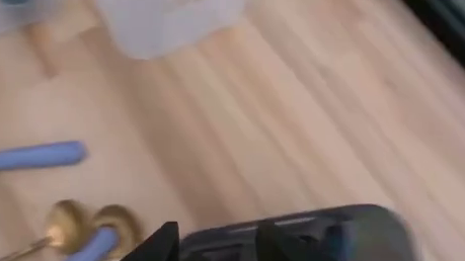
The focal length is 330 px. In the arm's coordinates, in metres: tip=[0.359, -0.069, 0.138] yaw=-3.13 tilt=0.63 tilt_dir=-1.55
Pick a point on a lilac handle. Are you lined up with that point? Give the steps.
Lilac handle: at (57, 154)
Spot straight below the gripper: (204, 252)
Offset right in the image ≈ -0.119 m
Offset up in the image ≈ 0.076 m
Image right, in the arm's axes = (cos(yaw), sin(yaw)) = (cos(-3.13), sin(-3.13)) = (-1.000, -0.012)
Image up, in the arm's axes = (-sin(yaw), cos(yaw)) = (0.012, -1.000)
Move = offset right × image right + offset up × image up = -0.119 × (-1.000, -0.012) + 0.076 × (0.012, -1.000) = (0.120, -0.075) m
New position = tip + move = (0.359, -0.069) + (0.120, -0.075) = (0.479, -0.144) m
Distance to move = √(0.120² + (-0.075)²) = 0.142 m
Lined up (within 0.02 m)? 0.142 ≥ 0.02, so no
